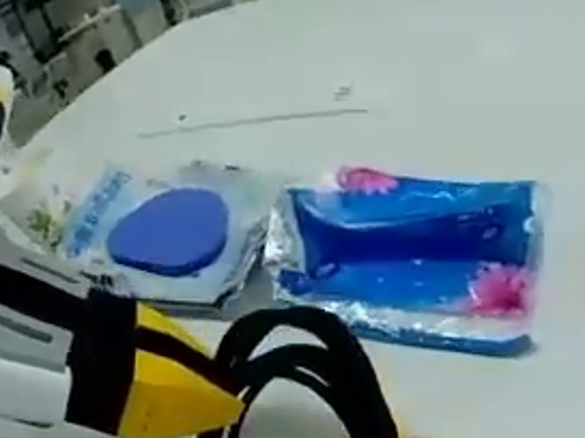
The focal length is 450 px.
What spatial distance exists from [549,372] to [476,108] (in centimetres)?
22.3

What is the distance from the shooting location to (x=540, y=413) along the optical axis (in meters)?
0.142

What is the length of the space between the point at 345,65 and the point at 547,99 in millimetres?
226

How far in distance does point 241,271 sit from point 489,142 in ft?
0.590

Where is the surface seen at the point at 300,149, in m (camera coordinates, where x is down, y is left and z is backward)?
(-0.055, -0.005, -0.354)

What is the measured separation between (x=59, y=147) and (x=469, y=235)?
65.8 centimetres

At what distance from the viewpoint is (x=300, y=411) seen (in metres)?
0.185

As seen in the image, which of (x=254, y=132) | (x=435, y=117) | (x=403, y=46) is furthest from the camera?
(x=403, y=46)

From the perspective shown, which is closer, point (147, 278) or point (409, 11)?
point (147, 278)

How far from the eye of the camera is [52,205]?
13.53 inches

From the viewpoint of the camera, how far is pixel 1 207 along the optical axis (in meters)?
0.325

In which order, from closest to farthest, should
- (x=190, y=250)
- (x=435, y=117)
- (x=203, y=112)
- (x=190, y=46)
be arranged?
(x=190, y=250)
(x=435, y=117)
(x=203, y=112)
(x=190, y=46)

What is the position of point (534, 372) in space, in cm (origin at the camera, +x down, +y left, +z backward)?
(6.2, -9.5, -15.6)

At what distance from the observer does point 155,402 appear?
0.132 meters

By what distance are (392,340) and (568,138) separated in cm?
18.3

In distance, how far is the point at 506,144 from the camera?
0.886ft

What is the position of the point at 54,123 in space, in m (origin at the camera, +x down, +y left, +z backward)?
(-0.188, 0.477, -0.800)

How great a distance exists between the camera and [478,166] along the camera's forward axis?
10.41 inches

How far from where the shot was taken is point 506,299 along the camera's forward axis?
17.9cm

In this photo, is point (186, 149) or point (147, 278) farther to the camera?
point (186, 149)

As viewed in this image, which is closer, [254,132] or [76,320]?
[76,320]

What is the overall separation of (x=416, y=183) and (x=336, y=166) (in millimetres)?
70

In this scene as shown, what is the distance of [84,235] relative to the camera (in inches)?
13.78
